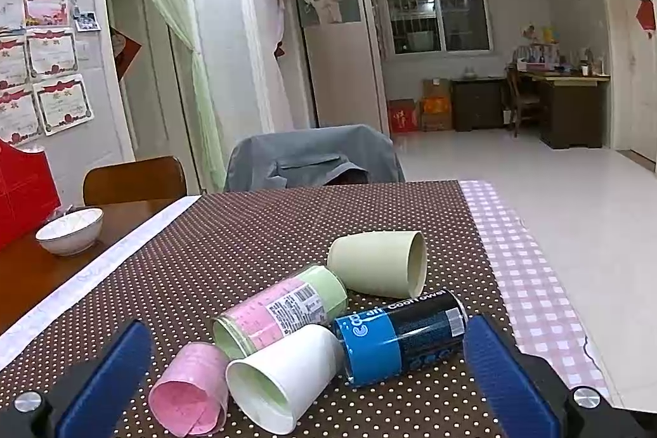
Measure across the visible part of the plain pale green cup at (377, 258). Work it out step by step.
True size ≈ 7.5 cm
Opposite edges: (377, 231), (377, 296)
Size in pixels = 296 - 231 = 65 px
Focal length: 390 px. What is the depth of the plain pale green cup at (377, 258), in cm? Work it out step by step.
Depth = focal length × true size / size in pixels = 390 × 7.5 / 65 = 45.0 cm
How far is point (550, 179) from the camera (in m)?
2.629
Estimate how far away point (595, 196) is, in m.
2.215
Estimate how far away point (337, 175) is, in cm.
108.3
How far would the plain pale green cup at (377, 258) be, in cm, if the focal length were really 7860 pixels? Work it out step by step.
Depth = focal length × true size / size in pixels = 7860 × 7.5 / 65 = 906.9 cm
